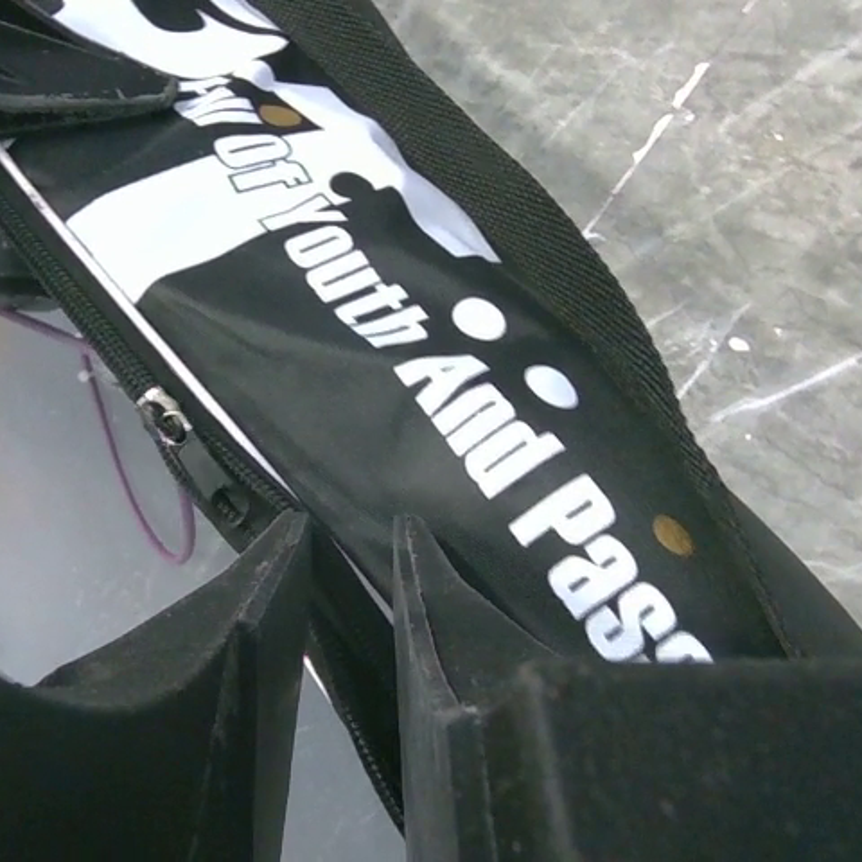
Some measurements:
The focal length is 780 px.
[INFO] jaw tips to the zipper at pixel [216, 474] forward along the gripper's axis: 0.009 m
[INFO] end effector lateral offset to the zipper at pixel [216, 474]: left: 0.026 m
